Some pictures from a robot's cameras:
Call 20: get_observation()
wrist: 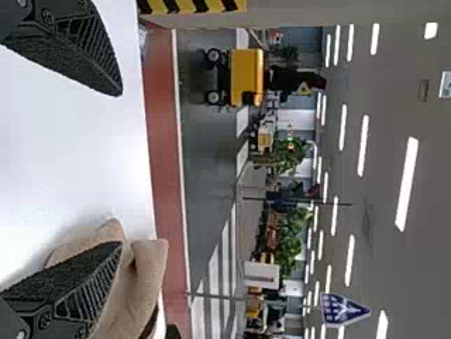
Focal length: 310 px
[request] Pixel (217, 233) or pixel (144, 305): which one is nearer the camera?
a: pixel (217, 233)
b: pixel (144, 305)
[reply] b: pixel (144, 305)
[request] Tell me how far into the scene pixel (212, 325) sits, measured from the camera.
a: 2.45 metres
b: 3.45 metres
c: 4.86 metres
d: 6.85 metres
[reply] c: 4.86 metres
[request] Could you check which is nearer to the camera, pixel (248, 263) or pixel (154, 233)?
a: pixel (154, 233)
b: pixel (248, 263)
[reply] a: pixel (154, 233)
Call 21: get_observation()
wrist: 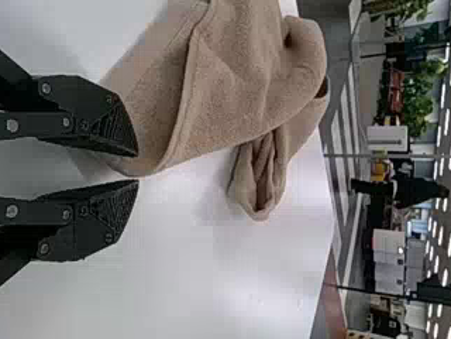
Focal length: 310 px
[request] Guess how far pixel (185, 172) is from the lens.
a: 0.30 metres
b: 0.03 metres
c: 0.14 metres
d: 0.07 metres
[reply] a: 0.30 metres
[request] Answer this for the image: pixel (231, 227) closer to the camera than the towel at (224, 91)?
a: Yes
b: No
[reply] b: No
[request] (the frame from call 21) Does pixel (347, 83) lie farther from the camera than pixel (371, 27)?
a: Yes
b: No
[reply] b: No
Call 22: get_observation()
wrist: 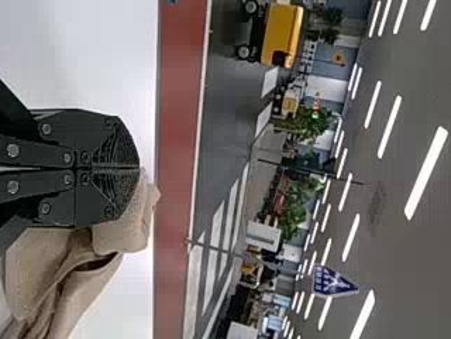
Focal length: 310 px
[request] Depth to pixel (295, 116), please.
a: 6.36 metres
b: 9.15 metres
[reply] b: 9.15 metres
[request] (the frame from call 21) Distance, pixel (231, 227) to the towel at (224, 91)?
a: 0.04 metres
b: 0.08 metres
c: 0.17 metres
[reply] c: 0.17 metres
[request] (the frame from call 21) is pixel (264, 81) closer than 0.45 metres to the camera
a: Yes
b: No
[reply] a: Yes
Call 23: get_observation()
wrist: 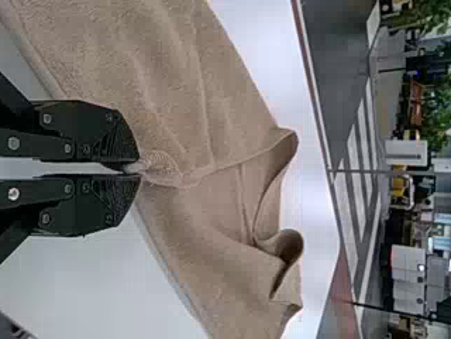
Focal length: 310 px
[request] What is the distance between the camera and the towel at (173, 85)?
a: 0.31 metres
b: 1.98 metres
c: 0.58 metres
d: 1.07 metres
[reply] a: 0.31 metres
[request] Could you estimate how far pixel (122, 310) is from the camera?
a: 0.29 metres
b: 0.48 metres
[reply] a: 0.29 metres
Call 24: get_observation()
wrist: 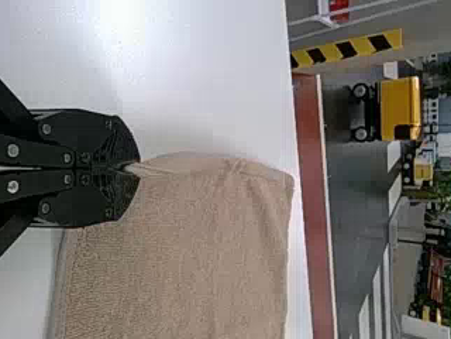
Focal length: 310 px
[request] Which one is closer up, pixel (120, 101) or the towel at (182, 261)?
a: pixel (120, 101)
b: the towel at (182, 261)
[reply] a: pixel (120, 101)
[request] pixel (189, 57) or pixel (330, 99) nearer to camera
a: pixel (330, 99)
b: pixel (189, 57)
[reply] b: pixel (189, 57)
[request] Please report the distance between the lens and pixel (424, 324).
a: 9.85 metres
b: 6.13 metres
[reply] b: 6.13 metres
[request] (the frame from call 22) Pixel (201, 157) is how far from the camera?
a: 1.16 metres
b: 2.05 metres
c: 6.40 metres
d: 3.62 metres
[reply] d: 3.62 metres
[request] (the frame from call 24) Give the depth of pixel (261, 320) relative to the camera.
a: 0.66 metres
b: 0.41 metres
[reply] b: 0.41 metres
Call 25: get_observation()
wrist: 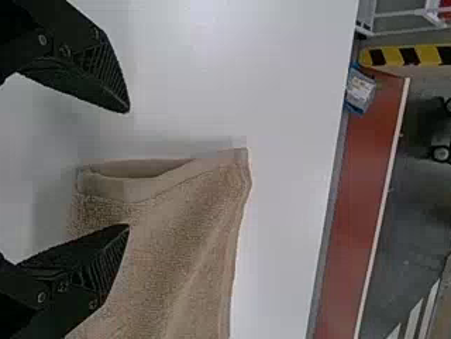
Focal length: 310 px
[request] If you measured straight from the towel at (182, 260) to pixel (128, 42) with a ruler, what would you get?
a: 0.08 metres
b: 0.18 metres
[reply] b: 0.18 metres
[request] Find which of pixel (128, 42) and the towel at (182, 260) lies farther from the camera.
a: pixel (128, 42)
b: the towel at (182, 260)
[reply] b: the towel at (182, 260)
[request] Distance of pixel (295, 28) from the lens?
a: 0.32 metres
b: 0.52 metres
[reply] a: 0.32 metres
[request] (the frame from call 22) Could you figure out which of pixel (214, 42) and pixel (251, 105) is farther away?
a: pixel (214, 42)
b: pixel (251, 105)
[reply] b: pixel (251, 105)
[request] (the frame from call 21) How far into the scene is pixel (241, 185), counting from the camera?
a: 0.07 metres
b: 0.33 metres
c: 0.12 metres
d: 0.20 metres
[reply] b: 0.33 metres
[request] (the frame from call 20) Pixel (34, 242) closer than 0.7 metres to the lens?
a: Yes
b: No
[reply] a: Yes
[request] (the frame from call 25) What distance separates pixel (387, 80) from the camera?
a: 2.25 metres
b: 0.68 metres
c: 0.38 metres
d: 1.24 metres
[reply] a: 2.25 metres
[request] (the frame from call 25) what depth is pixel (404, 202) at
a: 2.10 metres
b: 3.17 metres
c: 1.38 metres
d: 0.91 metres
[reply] b: 3.17 metres
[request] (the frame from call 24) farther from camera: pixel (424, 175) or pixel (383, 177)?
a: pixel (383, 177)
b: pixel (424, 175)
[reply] b: pixel (424, 175)
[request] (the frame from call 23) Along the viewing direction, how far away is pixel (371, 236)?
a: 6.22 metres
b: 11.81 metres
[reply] a: 6.22 metres
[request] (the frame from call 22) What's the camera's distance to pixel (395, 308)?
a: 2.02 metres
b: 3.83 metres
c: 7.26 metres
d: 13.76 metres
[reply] b: 3.83 metres
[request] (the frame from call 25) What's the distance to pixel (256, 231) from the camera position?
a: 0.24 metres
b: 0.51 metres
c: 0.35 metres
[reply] c: 0.35 metres
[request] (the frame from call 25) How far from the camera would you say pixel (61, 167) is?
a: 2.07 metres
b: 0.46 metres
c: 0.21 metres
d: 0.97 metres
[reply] c: 0.21 metres
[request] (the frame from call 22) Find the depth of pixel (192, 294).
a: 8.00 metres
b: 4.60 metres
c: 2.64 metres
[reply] b: 4.60 metres
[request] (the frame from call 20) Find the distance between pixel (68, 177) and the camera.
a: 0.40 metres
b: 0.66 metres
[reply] a: 0.40 metres
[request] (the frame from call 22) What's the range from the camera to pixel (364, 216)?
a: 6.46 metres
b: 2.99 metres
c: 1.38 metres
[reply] a: 6.46 metres
